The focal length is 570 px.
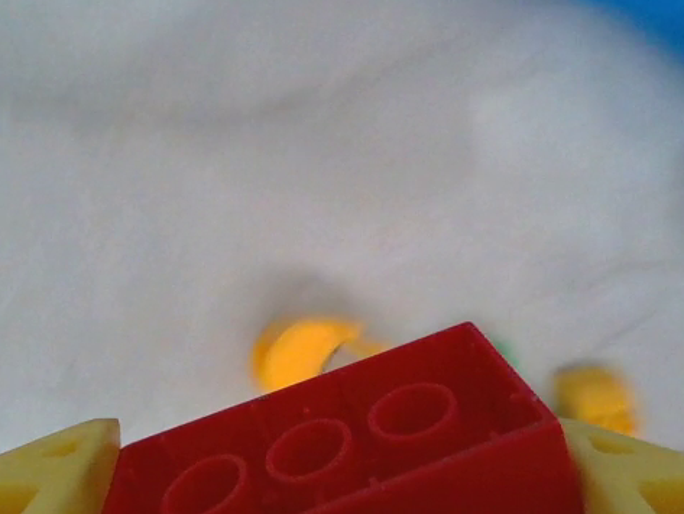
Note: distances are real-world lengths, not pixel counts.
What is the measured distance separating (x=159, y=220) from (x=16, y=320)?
65mm

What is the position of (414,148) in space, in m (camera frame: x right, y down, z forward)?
(0.034, -0.051, 0.265)

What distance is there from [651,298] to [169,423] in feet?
0.823

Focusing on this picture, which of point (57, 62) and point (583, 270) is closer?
point (57, 62)

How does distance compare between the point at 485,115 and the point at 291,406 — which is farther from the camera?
the point at 485,115

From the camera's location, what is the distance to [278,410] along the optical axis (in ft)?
0.306

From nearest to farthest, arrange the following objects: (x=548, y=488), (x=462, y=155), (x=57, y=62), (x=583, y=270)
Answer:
(x=548, y=488)
(x=57, y=62)
(x=462, y=155)
(x=583, y=270)

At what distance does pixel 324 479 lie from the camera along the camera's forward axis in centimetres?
7.7

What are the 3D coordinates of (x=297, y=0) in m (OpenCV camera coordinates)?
(-0.020, -0.114, 0.249)

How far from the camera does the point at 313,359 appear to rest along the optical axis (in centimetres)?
21.4

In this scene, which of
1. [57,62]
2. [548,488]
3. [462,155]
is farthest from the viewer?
[462,155]

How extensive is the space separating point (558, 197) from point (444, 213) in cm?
6.6

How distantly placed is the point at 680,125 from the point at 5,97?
1.098 feet

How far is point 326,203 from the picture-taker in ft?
0.822

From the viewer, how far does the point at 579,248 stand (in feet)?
0.959

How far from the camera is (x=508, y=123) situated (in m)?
0.281

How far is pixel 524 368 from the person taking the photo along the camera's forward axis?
0.280m

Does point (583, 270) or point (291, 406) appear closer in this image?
point (291, 406)

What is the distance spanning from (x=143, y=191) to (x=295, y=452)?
16.8cm

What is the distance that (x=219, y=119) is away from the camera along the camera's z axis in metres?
0.237

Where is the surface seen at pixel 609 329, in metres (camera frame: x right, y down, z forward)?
(0.138, 0.037, 0.297)

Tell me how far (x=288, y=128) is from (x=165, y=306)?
0.301ft

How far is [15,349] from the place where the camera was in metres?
0.210
